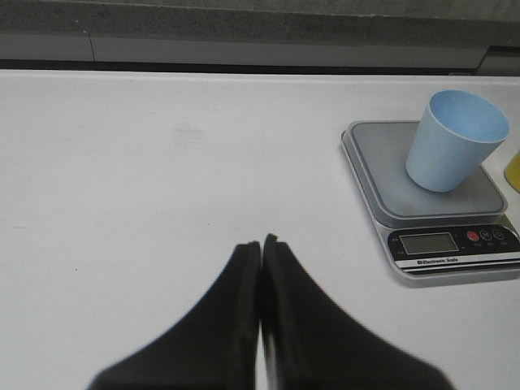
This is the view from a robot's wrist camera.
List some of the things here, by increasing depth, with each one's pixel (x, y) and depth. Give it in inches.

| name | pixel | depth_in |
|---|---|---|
| silver digital scale | [423, 233] | 15.6 |
| light blue cup | [457, 130] | 16.2 |

